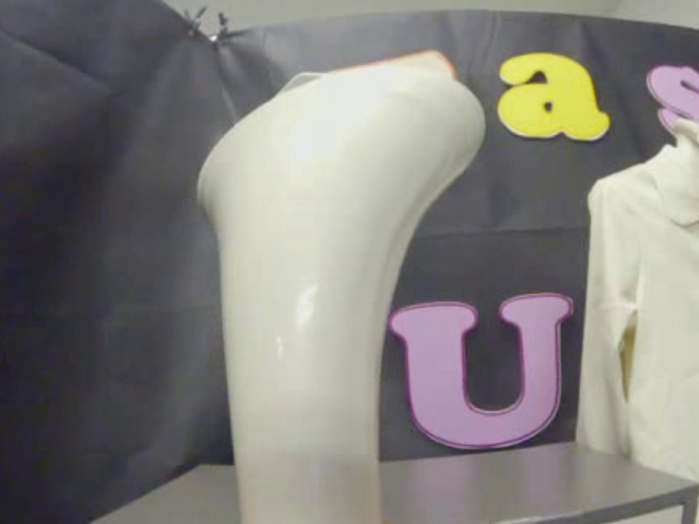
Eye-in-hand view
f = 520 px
From where this photo was taken, how far away is the spot at pixel (x=104, y=443), in metres? Reply in plain English. Approximately 0.535 metres.
Compute the depth of the spot at pixel (x=169, y=215) in camera coordinates. Measure in metres. Reply in plain English. Close to 0.742 metres.
I need the actual distance from the spot at pixel (x=104, y=443) to the spot at pixel (x=169, y=215), not the on-screen one. Measure in metres. Reply in plain English. About 0.389 metres.
Compute the depth of the spot at pixel (x=618, y=208) in camera coordinates. Measure in metres. Reply in plain English. I'd say 0.580 metres.
